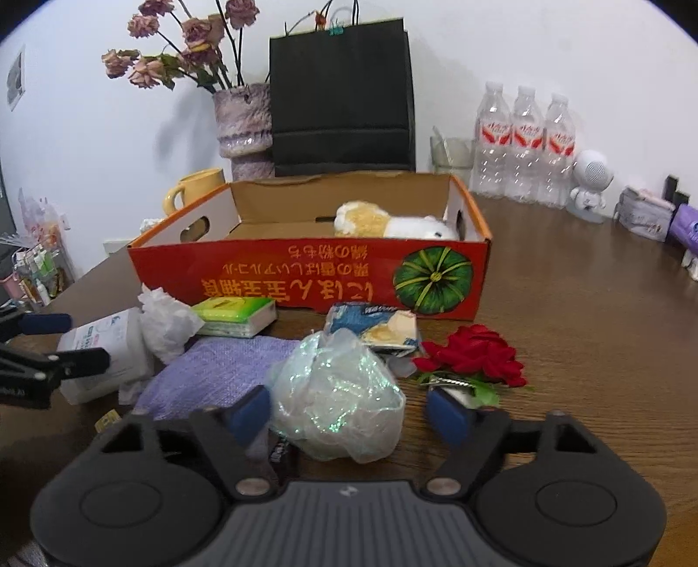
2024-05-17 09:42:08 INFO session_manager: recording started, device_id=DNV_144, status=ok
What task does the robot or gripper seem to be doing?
Picking up crumpled plastic, perhaps to tidy the table

Depth reading at the spot at (359, 256), in cm?
23.3

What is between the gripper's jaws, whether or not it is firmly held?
A crumpled ball of clear, shiny plastic

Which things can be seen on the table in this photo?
A cardboard box, a vase of flowers, a black bag, plastic bottles, a mug, a cloth, crumpled plastic, a red fabric-looking flower and some small packets are on the table.

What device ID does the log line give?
DNV_144

